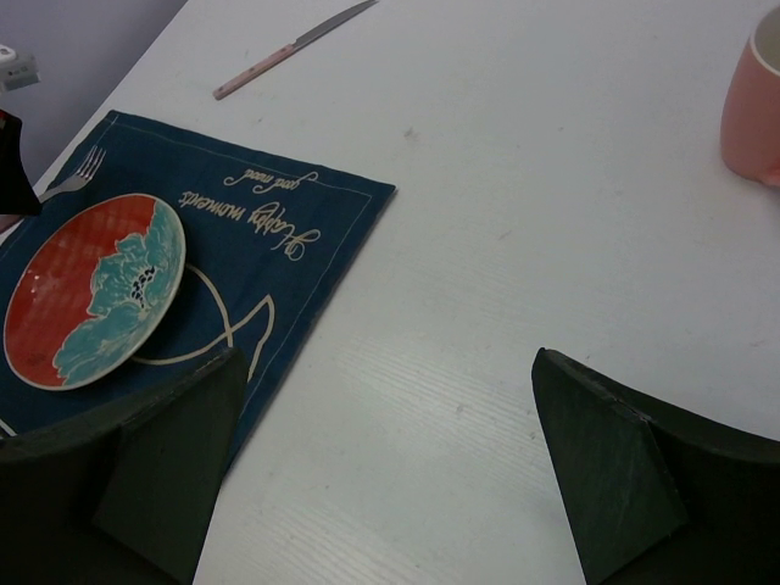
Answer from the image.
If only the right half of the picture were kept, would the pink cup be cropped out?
no
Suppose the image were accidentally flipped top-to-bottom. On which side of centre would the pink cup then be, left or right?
right
